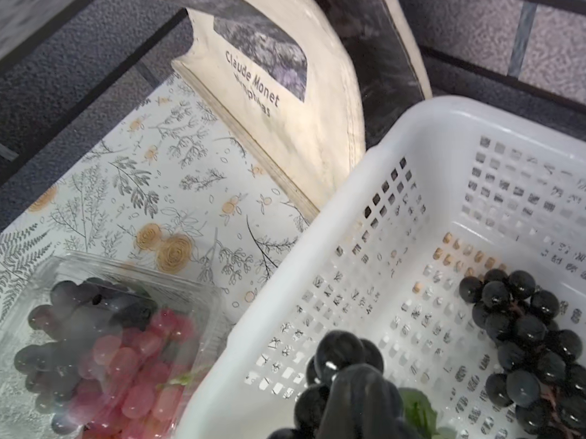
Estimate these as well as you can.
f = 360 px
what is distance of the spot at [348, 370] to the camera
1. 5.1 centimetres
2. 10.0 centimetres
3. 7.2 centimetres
2. 10.0 centimetres

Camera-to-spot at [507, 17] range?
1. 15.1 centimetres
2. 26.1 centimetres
2. 26.1 centimetres

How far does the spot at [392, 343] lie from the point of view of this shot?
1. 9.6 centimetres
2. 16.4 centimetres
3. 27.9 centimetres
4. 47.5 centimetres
3. 27.9 centimetres

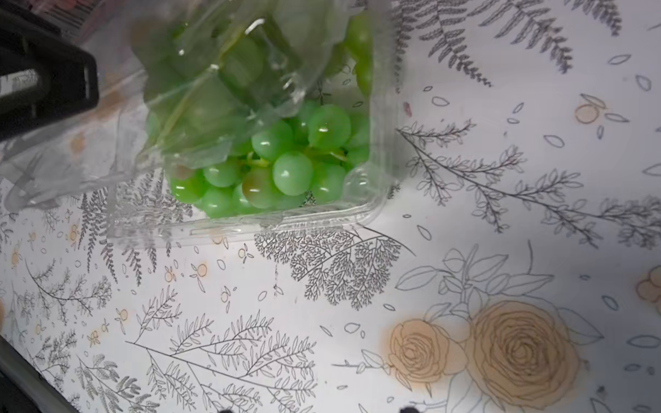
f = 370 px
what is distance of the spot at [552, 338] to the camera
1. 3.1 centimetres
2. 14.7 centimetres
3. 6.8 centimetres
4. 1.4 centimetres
2. 14.7 centimetres

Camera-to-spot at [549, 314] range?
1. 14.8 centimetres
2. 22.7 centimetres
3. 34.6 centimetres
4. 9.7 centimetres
1. 14.8 centimetres

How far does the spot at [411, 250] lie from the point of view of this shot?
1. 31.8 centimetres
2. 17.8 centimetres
2. 17.8 centimetres

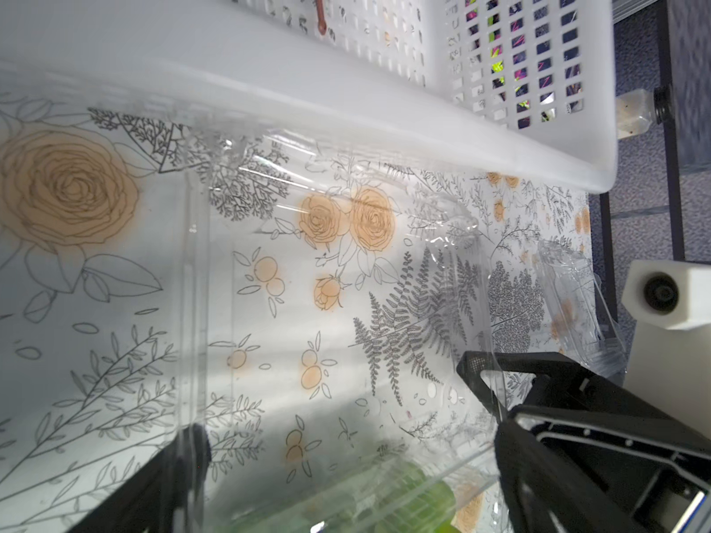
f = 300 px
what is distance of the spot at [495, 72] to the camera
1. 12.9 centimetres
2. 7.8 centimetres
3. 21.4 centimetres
3. 21.4 centimetres

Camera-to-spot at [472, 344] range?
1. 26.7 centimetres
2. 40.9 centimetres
1. 26.7 centimetres

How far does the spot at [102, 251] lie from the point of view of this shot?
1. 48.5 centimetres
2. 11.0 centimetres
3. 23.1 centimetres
2. 11.0 centimetres

